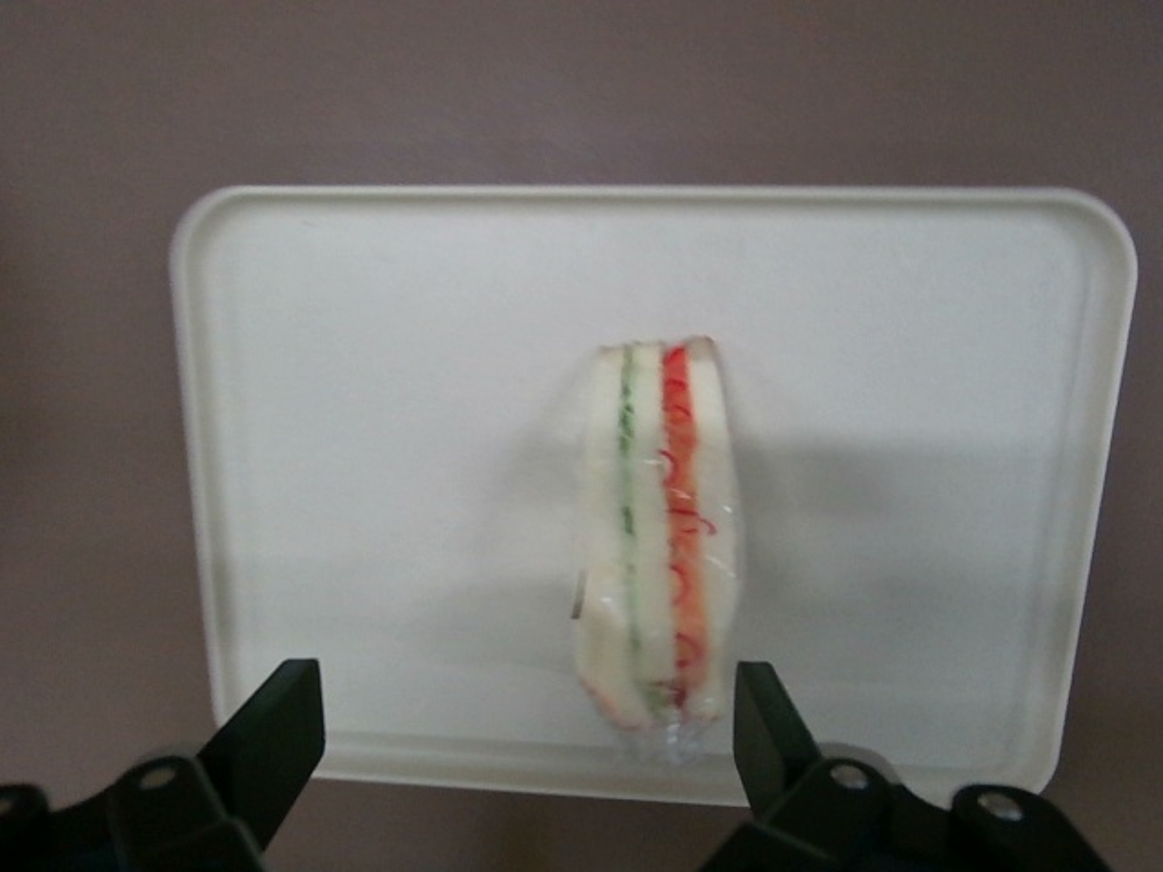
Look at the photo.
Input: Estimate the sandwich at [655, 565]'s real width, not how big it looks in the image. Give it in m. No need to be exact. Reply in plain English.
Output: The sandwich at [655, 565] has a width of 0.06 metres.
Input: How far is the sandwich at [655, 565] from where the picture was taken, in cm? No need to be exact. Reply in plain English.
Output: The camera sees the sandwich at [655, 565] at a depth of 23 centimetres.
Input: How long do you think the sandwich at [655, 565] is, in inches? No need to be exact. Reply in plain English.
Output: The actual length of the sandwich at [655, 565] is close to 6 inches.
